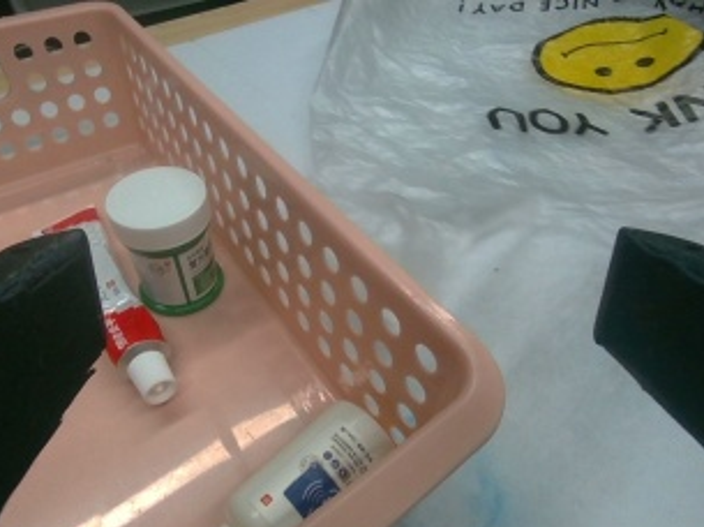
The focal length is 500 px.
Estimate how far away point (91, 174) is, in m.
0.30
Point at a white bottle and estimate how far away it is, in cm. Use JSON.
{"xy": [345, 442], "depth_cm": 15.9}
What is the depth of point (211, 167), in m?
0.22
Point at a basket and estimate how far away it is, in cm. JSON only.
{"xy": [324, 329], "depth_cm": 18.8}
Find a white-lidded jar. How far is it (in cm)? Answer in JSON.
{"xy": [158, 206], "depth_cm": 19.7}
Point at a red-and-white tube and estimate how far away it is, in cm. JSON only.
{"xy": [137, 347], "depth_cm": 19.5}
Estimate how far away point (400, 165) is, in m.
0.31
